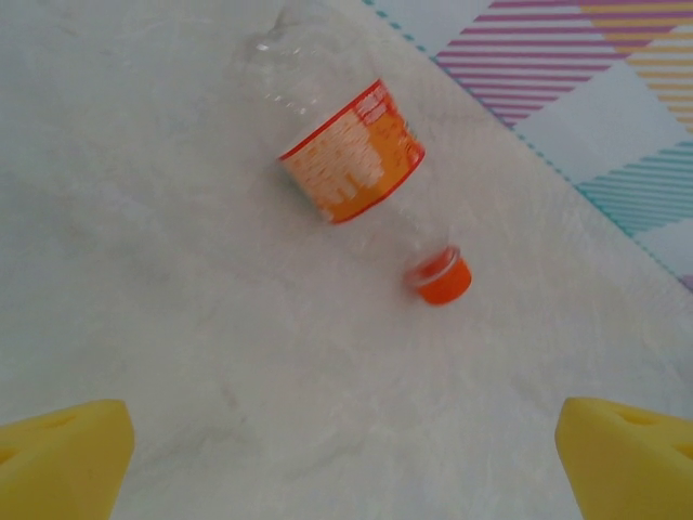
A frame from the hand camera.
Planning a pinch grasp on the orange-label bottle near (364,152): how wide is it? Answer in centimeters. Just the number.
5.5
Find the depth of the orange-label bottle near (364,152). Answer in centimeters. Just the number.
17.9
